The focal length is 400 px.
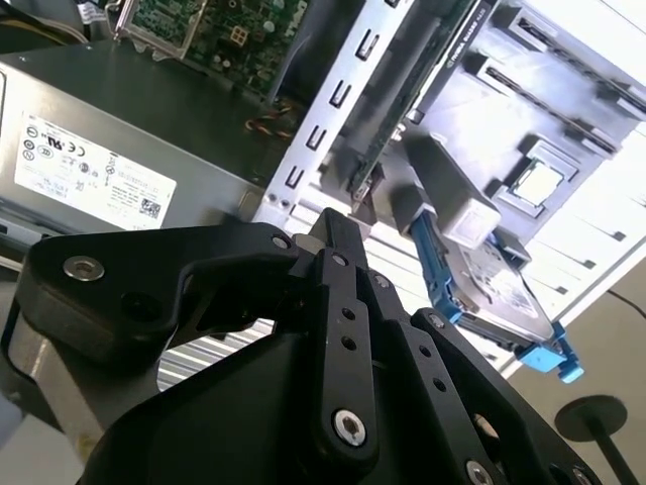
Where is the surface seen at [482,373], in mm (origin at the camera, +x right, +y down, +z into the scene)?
(39, 32, 97)

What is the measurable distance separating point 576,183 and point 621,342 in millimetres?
1616

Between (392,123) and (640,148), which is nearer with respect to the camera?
(392,123)

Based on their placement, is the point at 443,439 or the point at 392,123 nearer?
the point at 443,439

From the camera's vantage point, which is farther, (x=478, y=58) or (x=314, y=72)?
(x=478, y=58)

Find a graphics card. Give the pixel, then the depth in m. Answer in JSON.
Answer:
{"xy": [414, 96], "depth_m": 0.261}

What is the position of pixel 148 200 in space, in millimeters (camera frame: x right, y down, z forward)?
(-95, -23, 217)

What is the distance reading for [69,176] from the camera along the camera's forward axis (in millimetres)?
210

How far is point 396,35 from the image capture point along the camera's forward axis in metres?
0.314

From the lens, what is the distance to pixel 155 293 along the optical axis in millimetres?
74

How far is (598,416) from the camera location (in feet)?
5.983

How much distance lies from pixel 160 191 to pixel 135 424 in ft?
0.585

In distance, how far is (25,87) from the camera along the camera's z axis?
187 mm

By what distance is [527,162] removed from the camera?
0.359 metres

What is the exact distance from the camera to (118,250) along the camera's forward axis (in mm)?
79

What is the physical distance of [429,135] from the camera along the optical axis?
34.8 centimetres

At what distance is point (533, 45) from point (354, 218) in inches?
7.78

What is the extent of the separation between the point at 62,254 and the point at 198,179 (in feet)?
0.473
